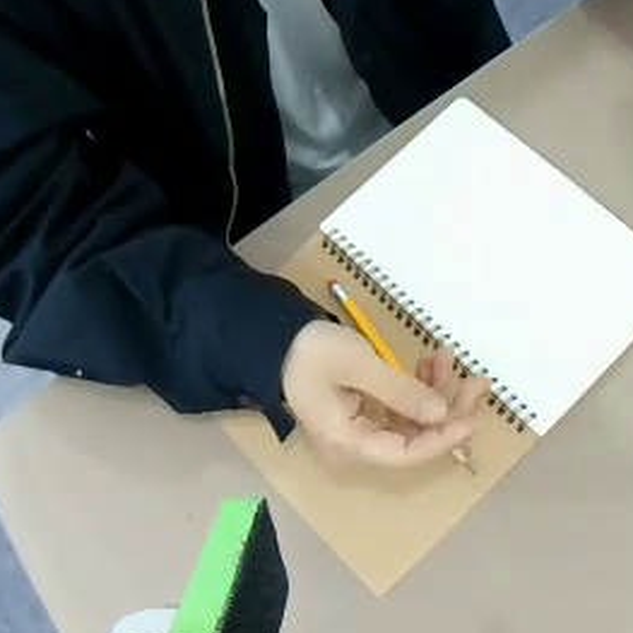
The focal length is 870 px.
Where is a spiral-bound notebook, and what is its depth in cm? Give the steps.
Pixel: (472, 253)
Edge pixels: (322, 226), (538, 442)
Size in the image = √((538 − 322)² + (442 − 226)²) = 305 px
True size ≈ 20.8 cm
Depth = focal length × true size ÷ size in the image = 870 × 20.8 ÷ 305 = 59.3 cm
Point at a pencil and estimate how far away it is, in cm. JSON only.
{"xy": [340, 294], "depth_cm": 57.7}
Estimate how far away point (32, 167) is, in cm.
52.6
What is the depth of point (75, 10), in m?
0.524
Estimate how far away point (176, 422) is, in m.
0.563
